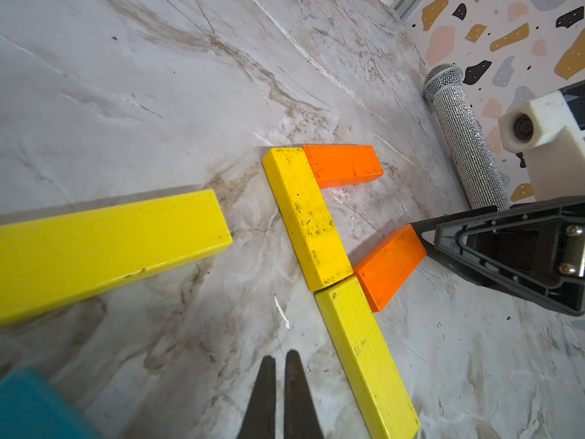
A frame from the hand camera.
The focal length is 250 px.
Prompt: Checking: how far is pixel (191, 123) from the loose yellow plank seen at (91, 255)? No need to be exact. Don't use digits.
Response: four inches

Prompt: Depth estimate for the grey marble-patterned tabletop seen at (153, 94), please. No need to be exact. Don't use digits.
Response: six inches

Prompt: How far do you reckon the teal-blue plank seen at (12, 407) is from the grey marble-patterned tabletop seen at (153, 94)? No need to be exact. Don't use digits.
Response: six inches

Prompt: I need to know which of the teal-blue plank seen at (12, 407) and pixel (18, 137) is farther from the camera.
Response: pixel (18, 137)

